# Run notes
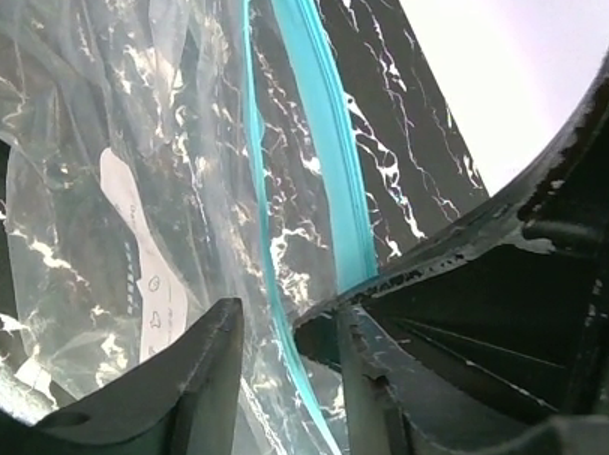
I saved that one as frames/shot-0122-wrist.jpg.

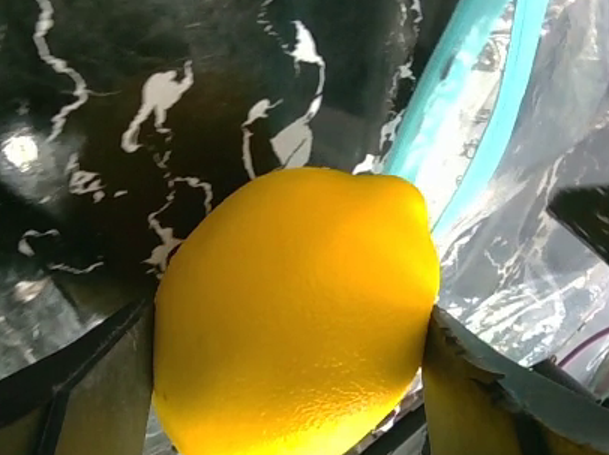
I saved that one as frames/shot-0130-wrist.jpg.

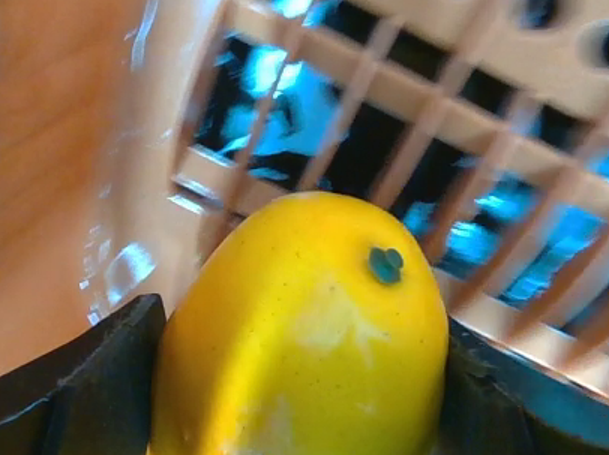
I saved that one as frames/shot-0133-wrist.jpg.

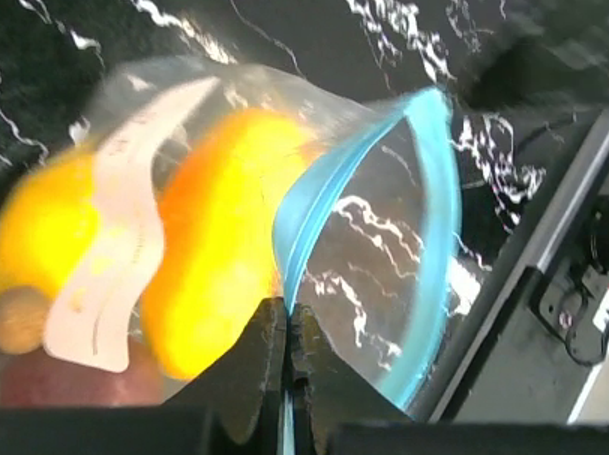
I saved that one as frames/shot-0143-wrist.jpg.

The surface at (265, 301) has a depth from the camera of 14.0 centimeters.
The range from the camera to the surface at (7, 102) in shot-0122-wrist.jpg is 29.6 centimeters.
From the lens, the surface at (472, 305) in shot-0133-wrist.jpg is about 15.3 centimeters away.
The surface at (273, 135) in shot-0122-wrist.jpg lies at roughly 41.1 centimeters from the camera.
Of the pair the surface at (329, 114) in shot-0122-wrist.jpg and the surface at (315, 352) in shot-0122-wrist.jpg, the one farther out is the surface at (315, 352) in shot-0122-wrist.jpg.
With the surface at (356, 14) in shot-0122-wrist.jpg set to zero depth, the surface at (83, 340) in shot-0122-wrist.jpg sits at -17.1 centimeters.
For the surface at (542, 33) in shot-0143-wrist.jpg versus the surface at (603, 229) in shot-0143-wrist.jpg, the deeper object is the surface at (603, 229) in shot-0143-wrist.jpg.
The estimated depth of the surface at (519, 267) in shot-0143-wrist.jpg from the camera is 47.5 centimeters.
